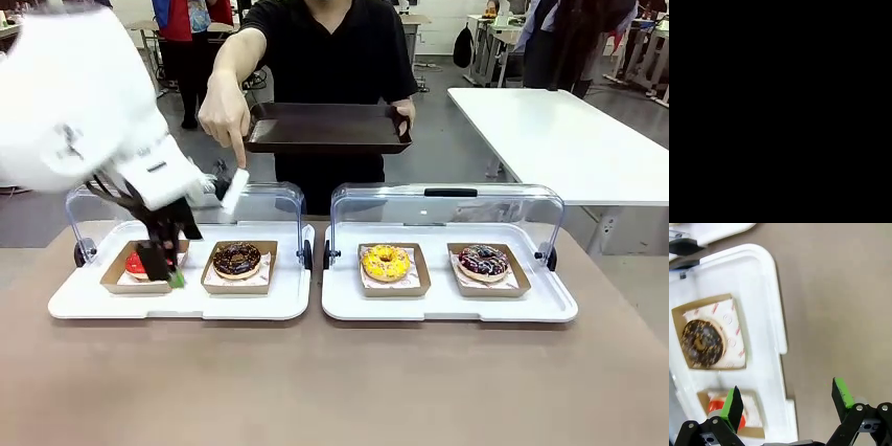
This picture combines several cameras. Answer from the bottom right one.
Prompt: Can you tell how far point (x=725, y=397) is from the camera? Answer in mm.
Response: 320 mm

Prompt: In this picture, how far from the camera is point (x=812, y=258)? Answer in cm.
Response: 25 cm

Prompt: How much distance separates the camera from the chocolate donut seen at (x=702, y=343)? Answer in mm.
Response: 288 mm

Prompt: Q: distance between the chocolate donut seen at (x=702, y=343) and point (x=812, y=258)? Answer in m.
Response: 0.24 m

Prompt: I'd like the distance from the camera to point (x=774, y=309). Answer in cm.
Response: 25 cm

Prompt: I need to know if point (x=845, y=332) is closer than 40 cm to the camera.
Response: yes

